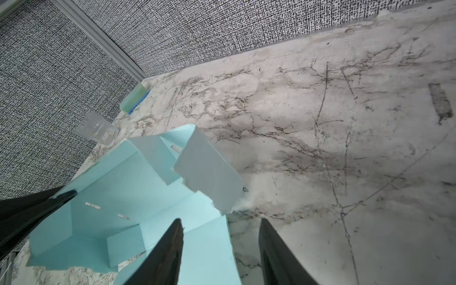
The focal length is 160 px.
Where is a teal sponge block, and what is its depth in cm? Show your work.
Location: (140, 92)
Endpoints: (123, 110), (144, 87)
Size in the image = sqrt((144 - 123)^2 + (110 - 87)^2) = 31 px
Actual size ≈ 10.8 cm
Distance from the camera = focal length * actual size / size in the image = 160 * 10.8 / 31 = 55.7 cm
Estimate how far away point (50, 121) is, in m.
0.566
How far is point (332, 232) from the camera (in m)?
0.143
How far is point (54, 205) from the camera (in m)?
0.151
